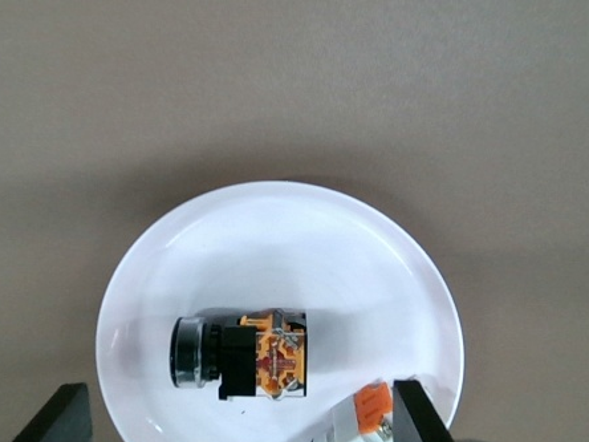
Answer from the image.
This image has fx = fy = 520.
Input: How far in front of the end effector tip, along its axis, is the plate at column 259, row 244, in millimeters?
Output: The approach-axis offset between the TCP and the plate at column 259, row 244 is 102 mm.
